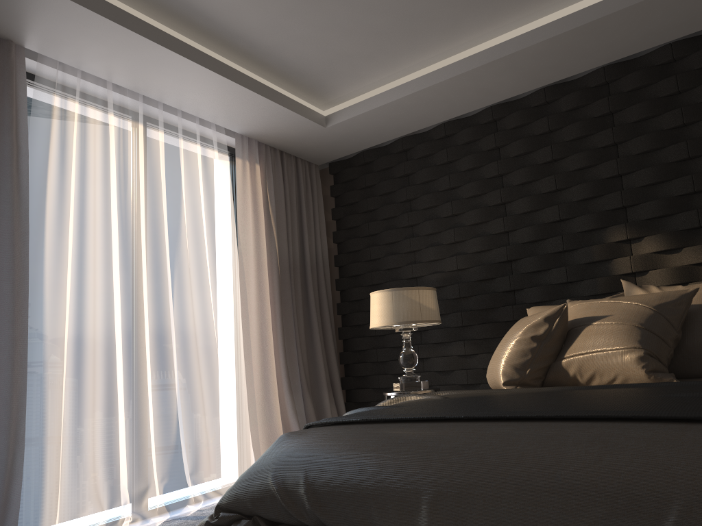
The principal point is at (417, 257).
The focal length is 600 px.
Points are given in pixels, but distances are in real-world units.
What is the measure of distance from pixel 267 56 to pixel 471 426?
2.76m

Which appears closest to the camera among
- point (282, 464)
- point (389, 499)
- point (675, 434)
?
point (675, 434)

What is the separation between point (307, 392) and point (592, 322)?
2489mm

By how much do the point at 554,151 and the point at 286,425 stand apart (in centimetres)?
264

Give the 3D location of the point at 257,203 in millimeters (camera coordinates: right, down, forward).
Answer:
(-1170, -395, 4413)

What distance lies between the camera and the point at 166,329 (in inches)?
140

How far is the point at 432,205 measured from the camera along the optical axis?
443 cm

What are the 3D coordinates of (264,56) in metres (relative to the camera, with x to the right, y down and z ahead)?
(-0.93, -1.22, 3.67)

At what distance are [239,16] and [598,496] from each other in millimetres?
2949

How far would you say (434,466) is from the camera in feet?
5.52

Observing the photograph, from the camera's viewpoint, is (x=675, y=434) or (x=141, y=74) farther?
(x=141, y=74)

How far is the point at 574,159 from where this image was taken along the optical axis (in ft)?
12.5

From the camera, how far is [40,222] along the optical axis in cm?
302

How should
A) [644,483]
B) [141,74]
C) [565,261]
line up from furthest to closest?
[565,261] > [141,74] > [644,483]

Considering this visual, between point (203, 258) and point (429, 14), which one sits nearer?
point (429, 14)

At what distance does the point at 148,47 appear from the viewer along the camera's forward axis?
10.3 ft

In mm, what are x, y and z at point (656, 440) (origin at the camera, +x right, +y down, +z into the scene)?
(572, 439, 1445)

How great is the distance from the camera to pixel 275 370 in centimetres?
433

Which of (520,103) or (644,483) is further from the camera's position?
(520,103)

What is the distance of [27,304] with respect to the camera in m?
2.85

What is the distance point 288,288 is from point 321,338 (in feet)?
1.70

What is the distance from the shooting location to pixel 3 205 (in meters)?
2.82

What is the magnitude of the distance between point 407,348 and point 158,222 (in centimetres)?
171
